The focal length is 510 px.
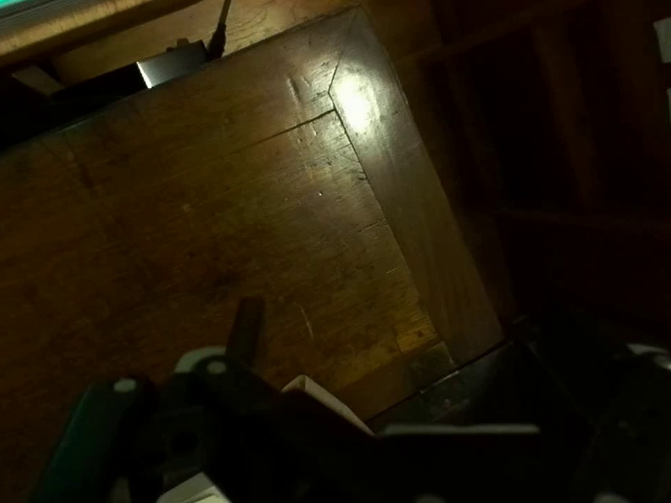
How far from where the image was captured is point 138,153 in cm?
40.1

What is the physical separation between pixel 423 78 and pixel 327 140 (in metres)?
0.929

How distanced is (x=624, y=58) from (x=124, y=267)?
0.842 meters

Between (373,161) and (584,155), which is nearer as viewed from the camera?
(373,161)

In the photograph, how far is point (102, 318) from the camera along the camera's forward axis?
398mm

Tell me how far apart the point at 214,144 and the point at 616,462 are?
38.4cm

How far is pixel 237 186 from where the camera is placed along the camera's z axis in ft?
1.384

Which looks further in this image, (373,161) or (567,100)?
(567,100)

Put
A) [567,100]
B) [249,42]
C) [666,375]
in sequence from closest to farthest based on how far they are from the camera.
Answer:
[666,375]
[567,100]
[249,42]

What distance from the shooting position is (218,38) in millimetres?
1079

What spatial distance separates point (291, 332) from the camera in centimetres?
43.8

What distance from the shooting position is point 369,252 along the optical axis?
0.454 meters

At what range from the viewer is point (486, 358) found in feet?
1.597

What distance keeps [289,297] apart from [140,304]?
122mm

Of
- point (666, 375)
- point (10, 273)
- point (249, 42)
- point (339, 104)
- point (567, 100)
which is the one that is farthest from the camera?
point (249, 42)

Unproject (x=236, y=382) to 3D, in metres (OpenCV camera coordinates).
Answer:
(-0.021, 0.028, 0.110)

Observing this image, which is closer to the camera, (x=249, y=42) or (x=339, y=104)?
(x=339, y=104)

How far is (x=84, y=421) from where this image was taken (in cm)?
9.5

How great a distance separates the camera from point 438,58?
3.986 feet

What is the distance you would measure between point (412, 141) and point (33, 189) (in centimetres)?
31.4

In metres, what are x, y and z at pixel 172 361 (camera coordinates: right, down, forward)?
(-0.134, 0.090, 0.413)

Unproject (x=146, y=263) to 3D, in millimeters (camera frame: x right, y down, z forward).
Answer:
(-152, 10, 405)
